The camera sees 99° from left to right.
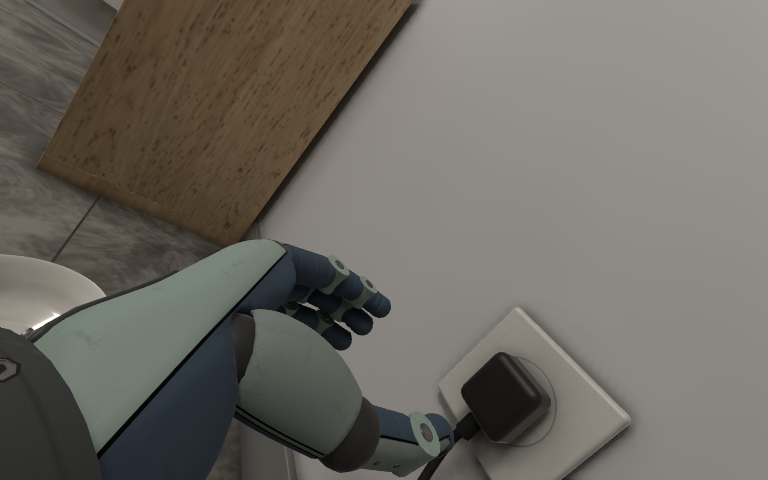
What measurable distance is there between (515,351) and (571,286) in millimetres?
56

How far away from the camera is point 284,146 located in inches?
24.84

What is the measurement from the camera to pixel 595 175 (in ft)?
0.77

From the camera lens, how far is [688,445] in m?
0.15

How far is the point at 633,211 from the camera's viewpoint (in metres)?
0.21

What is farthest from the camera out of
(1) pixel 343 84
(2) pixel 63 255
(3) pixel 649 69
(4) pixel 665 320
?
(1) pixel 343 84

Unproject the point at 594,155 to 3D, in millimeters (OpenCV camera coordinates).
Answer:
(155, -62, 241)

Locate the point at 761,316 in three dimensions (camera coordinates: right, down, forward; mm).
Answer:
(175, 35, 151)

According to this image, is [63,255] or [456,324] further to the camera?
[63,255]

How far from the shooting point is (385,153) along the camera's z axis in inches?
17.82

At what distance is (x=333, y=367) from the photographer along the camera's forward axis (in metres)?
0.08

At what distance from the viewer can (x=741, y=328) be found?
15.4 cm

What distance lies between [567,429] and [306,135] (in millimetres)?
605

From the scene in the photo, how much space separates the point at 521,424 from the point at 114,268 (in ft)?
1.77

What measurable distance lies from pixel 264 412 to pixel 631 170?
25.5 cm

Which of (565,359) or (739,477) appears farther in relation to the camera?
(565,359)

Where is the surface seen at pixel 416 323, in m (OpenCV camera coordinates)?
(0.029, 0.074, 0.290)

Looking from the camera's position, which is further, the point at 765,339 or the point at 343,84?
the point at 343,84

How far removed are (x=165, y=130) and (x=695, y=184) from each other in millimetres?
669

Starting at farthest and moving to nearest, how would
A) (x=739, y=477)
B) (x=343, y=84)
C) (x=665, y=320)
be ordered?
(x=343, y=84), (x=665, y=320), (x=739, y=477)

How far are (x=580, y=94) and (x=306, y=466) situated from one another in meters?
0.41

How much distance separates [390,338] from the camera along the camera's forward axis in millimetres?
304

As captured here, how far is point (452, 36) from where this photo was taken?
45.9 centimetres
